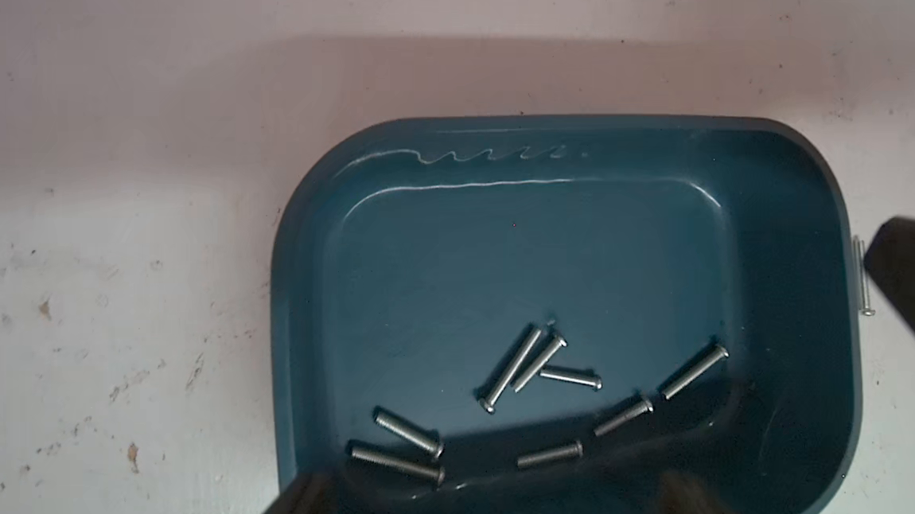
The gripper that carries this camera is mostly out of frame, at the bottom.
(1) which way to nudge the arm for the storage box at pixel (512, 262), left or right
Solution: Hmm, right.
(2) how far do the fingers have to go forward to get to the storage box at pixel (512, 262)
Solution: Around 15.7cm forward.
